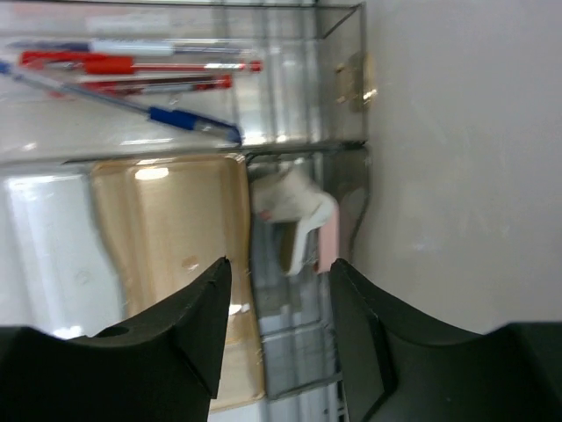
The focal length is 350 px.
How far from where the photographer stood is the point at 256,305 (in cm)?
27.9

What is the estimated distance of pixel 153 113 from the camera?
0.222 meters

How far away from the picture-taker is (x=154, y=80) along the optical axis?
22.5 cm

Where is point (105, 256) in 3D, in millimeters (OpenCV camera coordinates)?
(-129, 29, 245)

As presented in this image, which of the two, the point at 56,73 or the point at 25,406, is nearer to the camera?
the point at 25,406

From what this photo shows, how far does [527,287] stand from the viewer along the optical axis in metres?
0.125

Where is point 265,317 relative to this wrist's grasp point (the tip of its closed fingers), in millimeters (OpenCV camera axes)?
(-15, 63, 136)

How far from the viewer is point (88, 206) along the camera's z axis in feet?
0.774

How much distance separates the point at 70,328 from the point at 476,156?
27.8 centimetres

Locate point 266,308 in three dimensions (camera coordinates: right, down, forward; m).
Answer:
(-0.017, 0.076, 0.283)

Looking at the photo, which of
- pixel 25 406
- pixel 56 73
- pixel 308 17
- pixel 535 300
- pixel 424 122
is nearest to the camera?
pixel 25 406

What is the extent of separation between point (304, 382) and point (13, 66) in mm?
319

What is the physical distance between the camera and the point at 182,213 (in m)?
0.252

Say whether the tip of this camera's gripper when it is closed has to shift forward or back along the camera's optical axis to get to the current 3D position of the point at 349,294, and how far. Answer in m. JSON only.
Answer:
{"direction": "back", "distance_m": 0.043}

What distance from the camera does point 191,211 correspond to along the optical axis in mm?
253

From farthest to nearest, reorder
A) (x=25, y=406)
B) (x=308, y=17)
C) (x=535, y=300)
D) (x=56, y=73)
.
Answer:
1. (x=308, y=17)
2. (x=56, y=73)
3. (x=535, y=300)
4. (x=25, y=406)

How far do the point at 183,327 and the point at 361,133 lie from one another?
0.182 metres

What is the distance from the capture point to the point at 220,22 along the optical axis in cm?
23.1

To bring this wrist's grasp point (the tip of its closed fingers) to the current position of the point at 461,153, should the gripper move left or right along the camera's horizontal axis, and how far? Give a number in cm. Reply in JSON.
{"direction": "right", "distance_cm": 7.7}

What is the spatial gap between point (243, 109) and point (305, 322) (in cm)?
18.0

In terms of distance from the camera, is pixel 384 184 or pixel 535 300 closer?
pixel 535 300

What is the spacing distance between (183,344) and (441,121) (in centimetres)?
14.1

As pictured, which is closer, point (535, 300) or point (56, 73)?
point (535, 300)

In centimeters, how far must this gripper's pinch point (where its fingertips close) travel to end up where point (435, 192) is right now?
8.3

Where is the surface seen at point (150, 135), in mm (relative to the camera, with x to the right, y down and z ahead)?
(-94, -54, 236)

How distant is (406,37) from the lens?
170mm

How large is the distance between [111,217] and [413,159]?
0.658 feet
